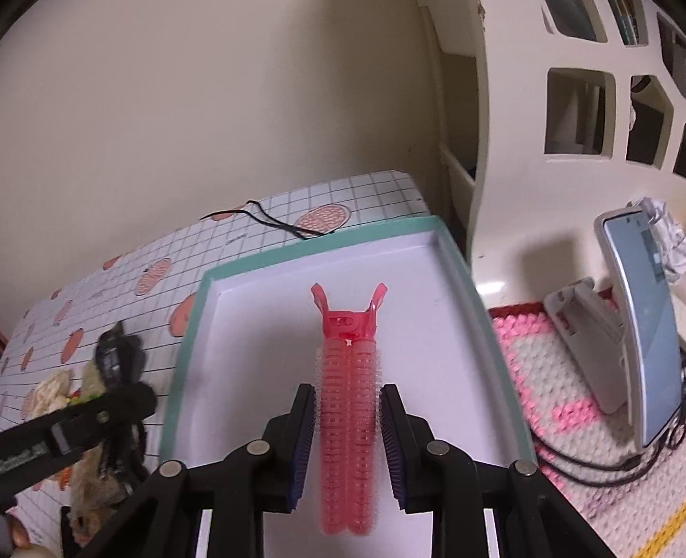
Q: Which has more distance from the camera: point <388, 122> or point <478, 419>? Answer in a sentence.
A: Point <388, 122> is farther.
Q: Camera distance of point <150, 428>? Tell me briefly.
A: Roughly 198 mm from the viewpoint.
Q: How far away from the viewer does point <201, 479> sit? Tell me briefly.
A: Roughly 60 mm.
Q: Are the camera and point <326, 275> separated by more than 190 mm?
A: Yes
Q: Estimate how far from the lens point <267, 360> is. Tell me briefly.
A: Looks like 219 mm.
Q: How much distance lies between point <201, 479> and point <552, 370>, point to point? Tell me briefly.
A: Around 226 mm, point to point.
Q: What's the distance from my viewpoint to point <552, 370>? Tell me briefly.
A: Depth: 171 mm.
